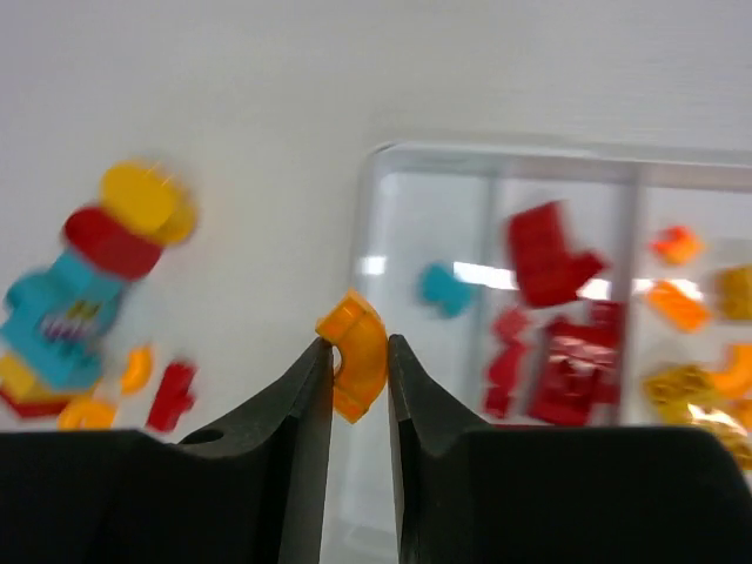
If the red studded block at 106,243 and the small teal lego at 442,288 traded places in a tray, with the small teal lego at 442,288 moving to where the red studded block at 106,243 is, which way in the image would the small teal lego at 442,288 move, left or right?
Left.

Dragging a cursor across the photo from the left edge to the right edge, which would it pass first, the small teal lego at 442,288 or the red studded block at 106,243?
The red studded block.

